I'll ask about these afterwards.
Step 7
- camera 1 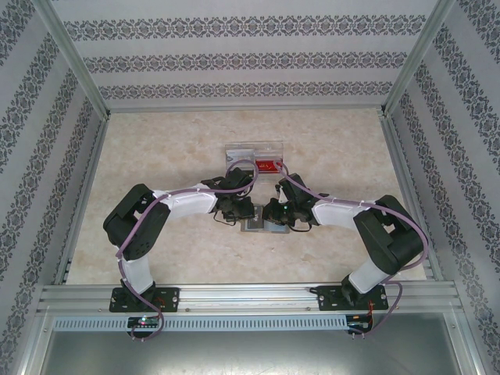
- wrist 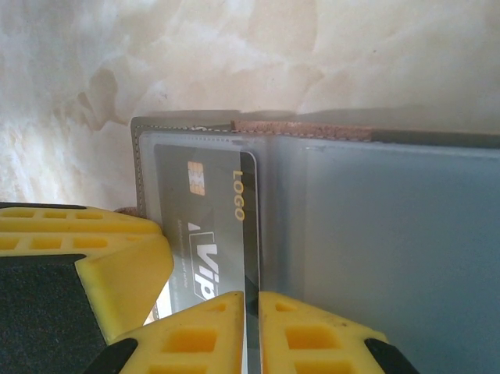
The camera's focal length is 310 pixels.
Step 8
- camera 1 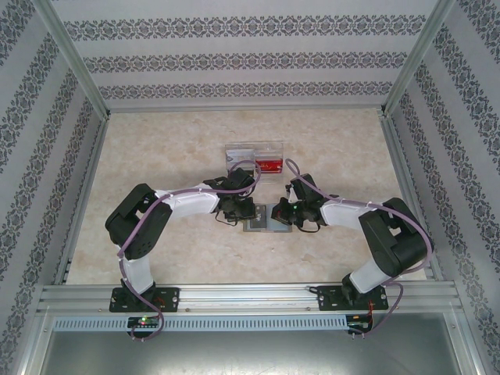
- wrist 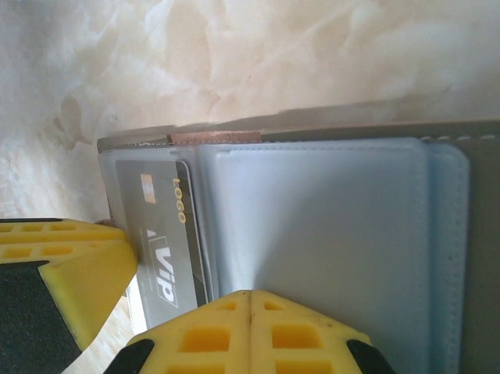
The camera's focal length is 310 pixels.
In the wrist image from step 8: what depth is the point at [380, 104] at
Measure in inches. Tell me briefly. Roughly 2.6 inches.
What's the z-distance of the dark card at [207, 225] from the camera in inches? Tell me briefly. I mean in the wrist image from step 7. Approximately 4.3 inches.
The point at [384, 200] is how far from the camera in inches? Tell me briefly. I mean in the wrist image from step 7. Its depth is about 2.9 inches.
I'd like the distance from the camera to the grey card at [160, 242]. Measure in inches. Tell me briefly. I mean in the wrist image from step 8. About 4.9 inches.
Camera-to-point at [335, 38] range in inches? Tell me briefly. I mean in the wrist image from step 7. About 2.9 inches.
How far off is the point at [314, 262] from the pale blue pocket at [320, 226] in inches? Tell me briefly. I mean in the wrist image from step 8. roughly 0.4 inches
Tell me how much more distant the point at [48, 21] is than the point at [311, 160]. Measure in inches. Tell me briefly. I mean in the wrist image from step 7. 3.1 inches behind.
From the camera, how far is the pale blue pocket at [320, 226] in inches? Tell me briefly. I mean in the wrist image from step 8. Maybe 3.0 inches.
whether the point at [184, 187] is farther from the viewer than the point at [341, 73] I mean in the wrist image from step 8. yes
